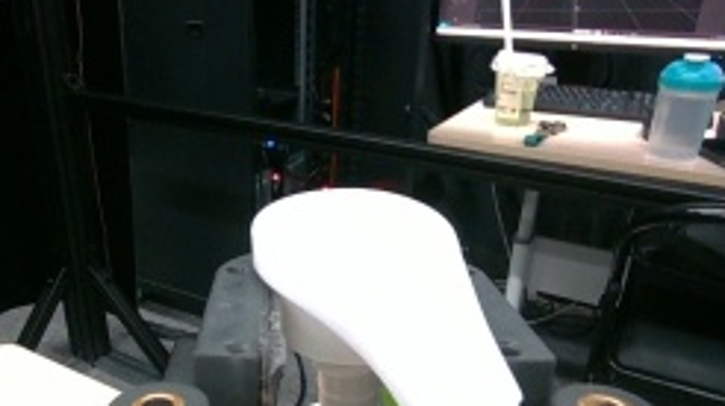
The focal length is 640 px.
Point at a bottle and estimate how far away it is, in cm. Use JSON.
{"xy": [694, 77], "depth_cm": 95.4}
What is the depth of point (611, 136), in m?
1.14
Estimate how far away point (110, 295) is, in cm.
168.6
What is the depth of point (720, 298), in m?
1.11
